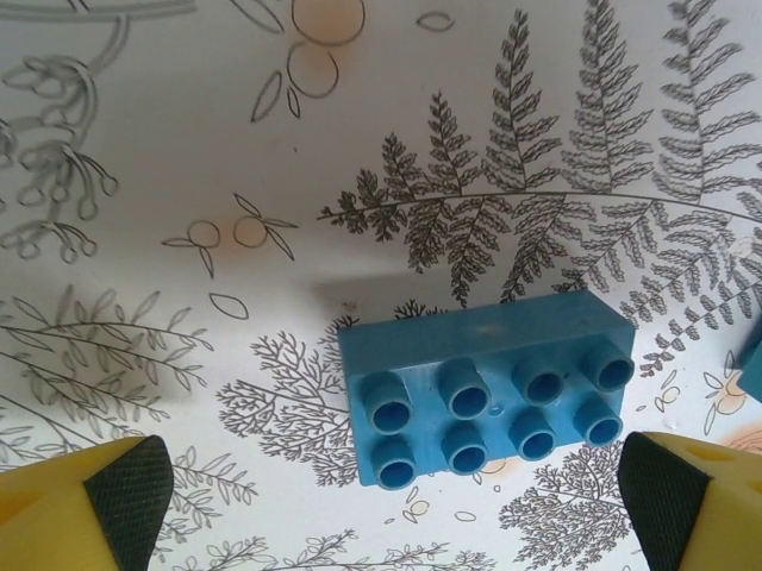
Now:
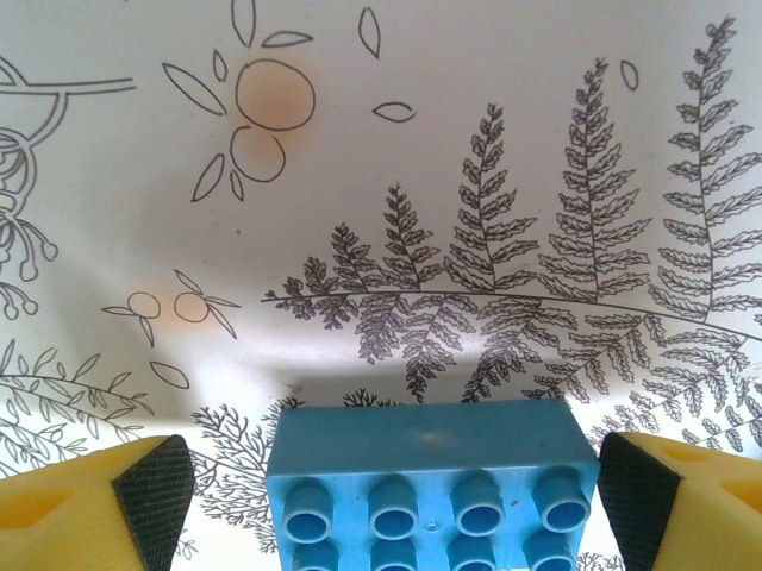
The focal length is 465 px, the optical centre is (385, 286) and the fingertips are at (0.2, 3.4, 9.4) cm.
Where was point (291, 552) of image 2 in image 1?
[368, 457]
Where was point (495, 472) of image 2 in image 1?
[550, 347]
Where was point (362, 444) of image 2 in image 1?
[425, 341]
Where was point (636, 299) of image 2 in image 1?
[643, 187]
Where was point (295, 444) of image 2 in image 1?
[363, 350]
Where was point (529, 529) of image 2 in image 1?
[580, 399]
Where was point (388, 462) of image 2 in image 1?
[455, 351]
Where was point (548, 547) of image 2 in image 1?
[597, 412]
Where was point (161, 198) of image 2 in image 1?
[221, 120]
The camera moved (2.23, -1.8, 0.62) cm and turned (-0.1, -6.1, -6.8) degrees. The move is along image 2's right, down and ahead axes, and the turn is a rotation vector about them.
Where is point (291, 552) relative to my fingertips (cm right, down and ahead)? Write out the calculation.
In image 1: (368, 457)
Lens distortion: small
Without the rotation = (368, 457) rotated by (0.1, 6.1, 6.8) degrees = (397, 456)
Disparity in x = 397 - 291 = 106 px
Pixels from centre = 397 - 385 = 12 px
Depth = (focal length × move right - pixels from centre × move ahead) / disparity = (465 × 2.23 - 12 × 0.62) / 106 = (1036.95 - 7.44) / 106 = 1029.51 / 106 = 9.7 cm
Right of the camera = (x - centre x) × depth / focal length = (291 - 385) × 9.7 / 465 = -2.0 cm
Down from the camera = (y - centre y) × depth / focal length = (552 - 286) × 9.7 / 465 = 5.5 cm
From the fingertips = (right, down, depth) - fingertips = (-2.0, 5.5, 9.7) - (0.2, 3.4, 9.4) = (-2.2, 2.1, 0.3) cm
Between the fingers? no
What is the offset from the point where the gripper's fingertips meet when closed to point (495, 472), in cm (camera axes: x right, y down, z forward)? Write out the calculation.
In image 1: (550, 347)
Lens distortion: small
Without the rotation = (550, 347) rotated by (0.1, 6.1, 6.8) degrees = (599, 372)
Disparity in x = 599 - 495 = 104 px
Pixels from centre = 599 - 385 = 214 px
Depth = (focal length × move right - pixels from centre × move ahead) / disparity = (465 × 2.23 - 214 × 0.62) / 104 = (1036.95 - 132.68) / 104 = 904.27 / 104 = 8.7 cm
Right of the camera = (x - centre x) × depth / focal length = (495 - 385) × 8.7 / 465 = 2.1 cm
Down from the camera = (y - centre y) × depth / focal length = (472 - 286) × 8.7 / 465 = 3.5 cm
From the fingertips = (right, down, depth) - fingertips = (2.1, 3.5, 8.7) - (0.2, 3.4, 9.4) = (1.9, 0.1, -0.7) cm
Between the fingers? yes
